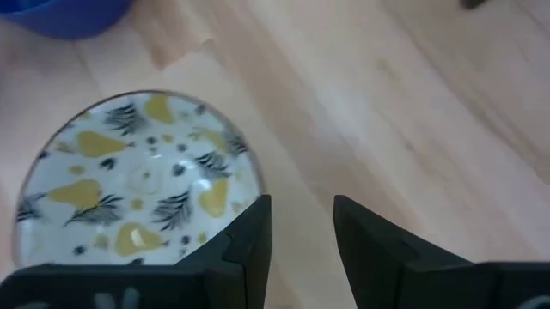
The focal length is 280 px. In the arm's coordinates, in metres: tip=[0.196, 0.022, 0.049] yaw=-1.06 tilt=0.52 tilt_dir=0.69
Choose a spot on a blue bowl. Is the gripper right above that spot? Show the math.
Blue bowl: pixel (67, 20)
Where the gripper would land: (304, 201)
Gap right in the image: about -0.148 m
Gap up in the image: about 0.114 m
Image right, in the arm's axes = (cos(yaw), sin(yaw)) = (cos(-1.06), sin(-1.06)) = (0.489, -0.872)
Image up, in the arm's axes = (-sin(yaw), cos(yaw)) = (0.872, 0.489)
Move = gap right * image right + gap up * image up = -0.148 * (0.489, -0.872) + 0.114 * (0.872, 0.489) = (0.027, 0.185) m
Goal = tip + move = (0.196, 0.022) + (0.027, 0.185) = (0.223, 0.207) m
Length of the move = sqrt(0.027^2 + 0.185^2) = 0.187 m
Lined up (within 0.02 m)? 0.187 >= 0.02, so no
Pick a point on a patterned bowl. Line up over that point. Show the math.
Patterned bowl: pixel (143, 179)
Where the gripper would land: (304, 201)
Gap right in the image: about -0.097 m
Gap up in the image: about 0.013 m
Image right, in the arm's axes = (cos(yaw), sin(yaw)) = (cos(-1.06), sin(-1.06)) = (0.489, -0.872)
Image up, in the arm's axes = (-sin(yaw), cos(yaw)) = (0.872, 0.489)
Move = gap right * image right + gap up * image up = -0.097 * (0.489, -0.872) + 0.013 * (0.872, 0.489) = (-0.036, 0.091) m
Goal = tip + move = (0.196, 0.022) + (-0.036, 0.091) = (0.160, 0.113) m
Length of the move = sqrt((-0.036)^2 + 0.091^2) = 0.098 m
Lined up before moving (within 0.02 m)? 0.098 >= 0.02, so no
